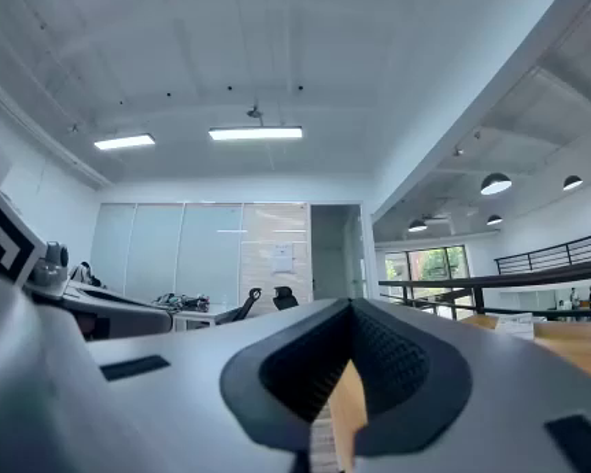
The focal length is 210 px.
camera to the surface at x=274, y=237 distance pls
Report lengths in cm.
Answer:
340.4 cm, roughly.
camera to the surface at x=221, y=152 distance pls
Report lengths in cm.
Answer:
376.4 cm, roughly.
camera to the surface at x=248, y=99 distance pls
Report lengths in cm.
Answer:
285.0 cm, roughly.
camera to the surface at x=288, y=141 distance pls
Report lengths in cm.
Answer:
364.5 cm, roughly.
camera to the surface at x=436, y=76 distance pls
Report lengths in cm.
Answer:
114.5 cm, roughly.
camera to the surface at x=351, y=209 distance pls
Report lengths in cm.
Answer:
384.8 cm, roughly.
